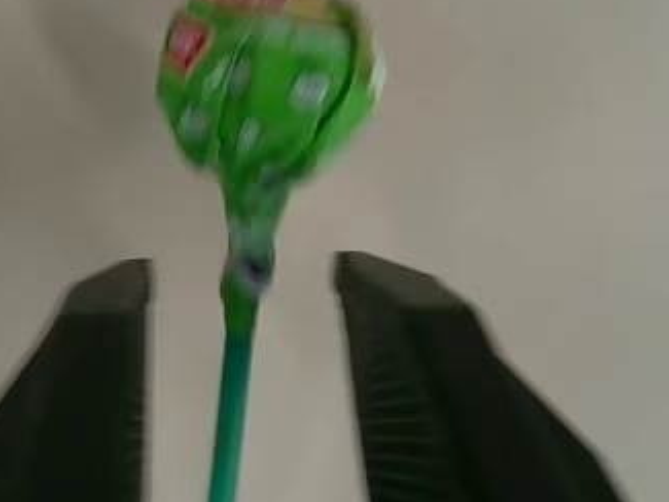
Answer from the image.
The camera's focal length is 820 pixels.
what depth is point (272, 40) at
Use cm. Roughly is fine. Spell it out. Nine centimetres
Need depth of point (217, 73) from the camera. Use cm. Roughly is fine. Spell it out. Nine centimetres
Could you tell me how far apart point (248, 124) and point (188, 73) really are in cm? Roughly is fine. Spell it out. One centimetre
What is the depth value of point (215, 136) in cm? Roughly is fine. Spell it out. Nine centimetres
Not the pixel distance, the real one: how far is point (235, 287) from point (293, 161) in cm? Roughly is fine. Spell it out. Two centimetres
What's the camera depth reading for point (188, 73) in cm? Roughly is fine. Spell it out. Nine centimetres
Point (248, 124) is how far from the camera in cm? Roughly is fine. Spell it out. Nine centimetres
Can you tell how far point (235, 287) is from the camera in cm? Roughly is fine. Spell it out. Ten centimetres
